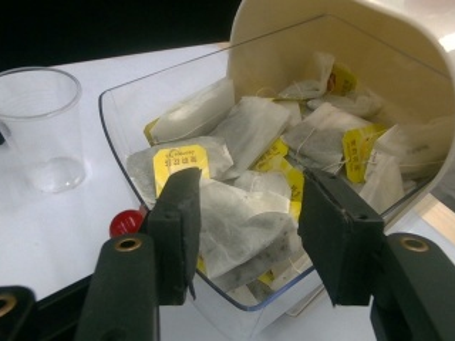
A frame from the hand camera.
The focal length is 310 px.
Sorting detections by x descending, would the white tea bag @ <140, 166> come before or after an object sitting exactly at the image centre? after
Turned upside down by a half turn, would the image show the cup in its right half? yes
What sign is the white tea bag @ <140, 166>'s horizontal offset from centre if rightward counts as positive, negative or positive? negative
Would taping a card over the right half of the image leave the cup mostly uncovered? yes
